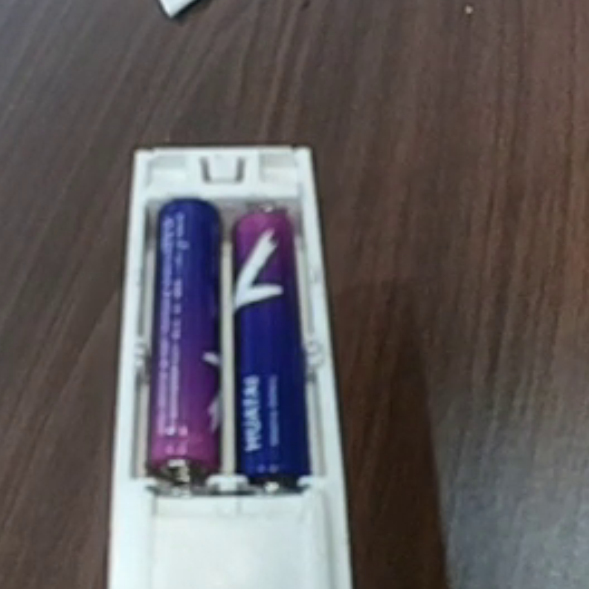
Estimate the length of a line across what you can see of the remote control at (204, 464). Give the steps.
Actual size ≈ 2.9 cm
Endpoints: (112, 464), (342, 464)
Size in pixels = 342 - 112 = 230 px
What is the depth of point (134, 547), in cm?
8.5
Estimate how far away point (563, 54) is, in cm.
14.9
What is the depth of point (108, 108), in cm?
25.3
